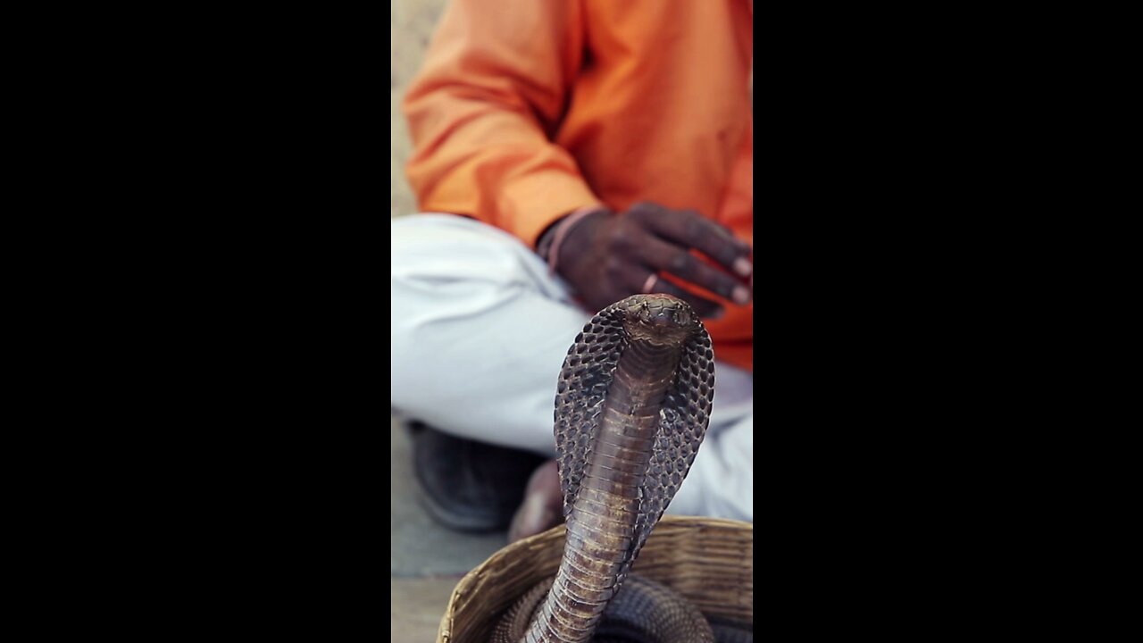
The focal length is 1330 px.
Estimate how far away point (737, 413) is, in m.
1.267
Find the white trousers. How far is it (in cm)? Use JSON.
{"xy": [518, 354], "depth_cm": 121.8}
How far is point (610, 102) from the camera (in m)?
1.251
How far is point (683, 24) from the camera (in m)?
1.148
